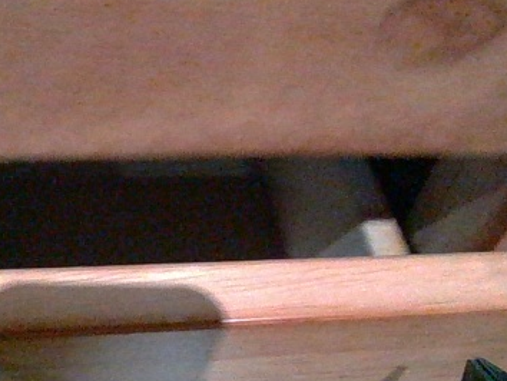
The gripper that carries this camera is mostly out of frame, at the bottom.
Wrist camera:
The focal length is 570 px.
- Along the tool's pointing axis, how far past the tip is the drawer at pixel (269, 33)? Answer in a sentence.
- Ignoring sideways offset, the drawer at pixel (269, 33) is ahead of the fingertips along the approach axis by 0.022 metres.
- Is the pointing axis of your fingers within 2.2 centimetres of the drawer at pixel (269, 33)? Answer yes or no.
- no
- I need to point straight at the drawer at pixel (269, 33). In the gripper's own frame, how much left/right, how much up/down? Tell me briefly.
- Move the gripper 0.007 metres right and 0.054 metres up.
